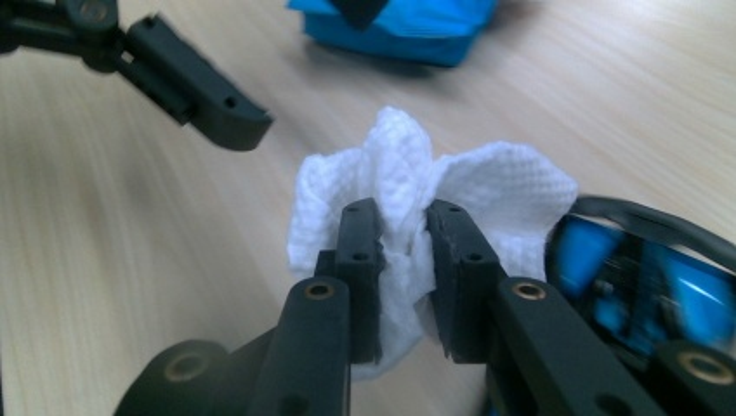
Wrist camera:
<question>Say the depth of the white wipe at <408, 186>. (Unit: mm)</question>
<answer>Around 88 mm.</answer>
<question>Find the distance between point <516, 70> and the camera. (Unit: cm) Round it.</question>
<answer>Around 24 cm.</answer>
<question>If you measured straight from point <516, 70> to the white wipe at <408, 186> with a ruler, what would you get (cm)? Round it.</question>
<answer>Around 20 cm.</answer>
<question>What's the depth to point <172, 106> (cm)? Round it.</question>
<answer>Around 10 cm.</answer>
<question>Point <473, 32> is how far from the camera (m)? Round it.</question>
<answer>Around 0.23 m.</answer>
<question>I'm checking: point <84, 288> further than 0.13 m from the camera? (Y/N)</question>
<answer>Y.</answer>
